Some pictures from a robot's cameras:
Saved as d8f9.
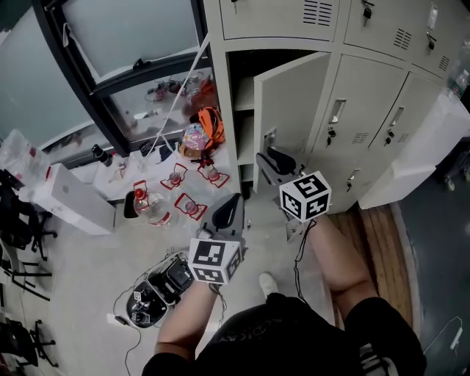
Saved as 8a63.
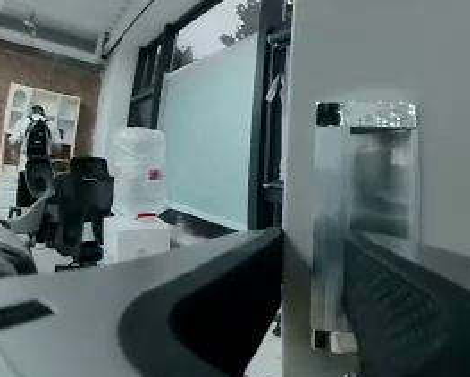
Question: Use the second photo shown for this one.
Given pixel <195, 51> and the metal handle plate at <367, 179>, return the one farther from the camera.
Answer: pixel <195, 51>

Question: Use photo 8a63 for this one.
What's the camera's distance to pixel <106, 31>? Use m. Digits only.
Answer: 3.6

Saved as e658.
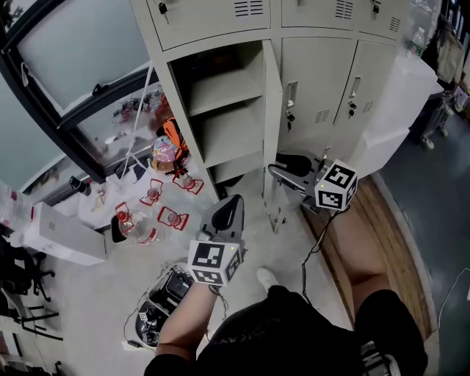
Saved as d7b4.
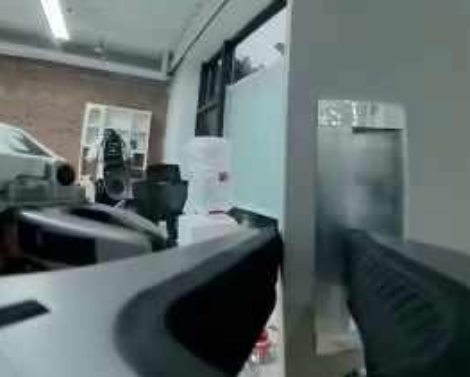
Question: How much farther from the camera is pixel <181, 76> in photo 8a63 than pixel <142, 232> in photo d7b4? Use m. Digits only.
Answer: 2.3

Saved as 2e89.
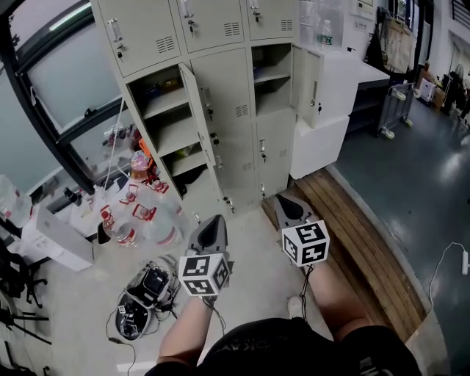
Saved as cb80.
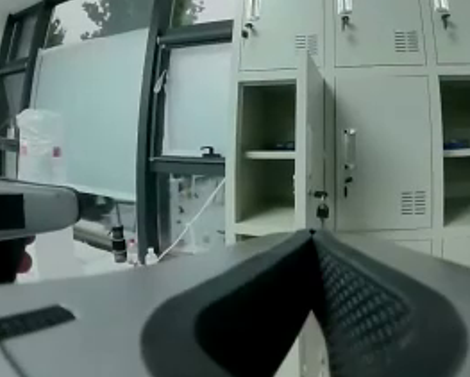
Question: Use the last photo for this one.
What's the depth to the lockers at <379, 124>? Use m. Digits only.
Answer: 0.6

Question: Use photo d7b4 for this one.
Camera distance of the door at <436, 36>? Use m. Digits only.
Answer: 0.1

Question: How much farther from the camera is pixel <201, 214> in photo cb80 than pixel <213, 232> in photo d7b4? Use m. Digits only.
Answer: 0.4

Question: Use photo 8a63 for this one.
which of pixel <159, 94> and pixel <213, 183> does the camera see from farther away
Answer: pixel <159, 94>

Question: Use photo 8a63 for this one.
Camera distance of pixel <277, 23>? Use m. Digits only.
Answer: 1.3

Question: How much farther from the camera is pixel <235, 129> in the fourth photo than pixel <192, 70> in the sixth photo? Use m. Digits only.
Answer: 1.1

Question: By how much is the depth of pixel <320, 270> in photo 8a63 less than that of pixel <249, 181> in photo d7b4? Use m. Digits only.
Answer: 2.4

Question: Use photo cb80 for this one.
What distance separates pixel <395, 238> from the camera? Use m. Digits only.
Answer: 0.7

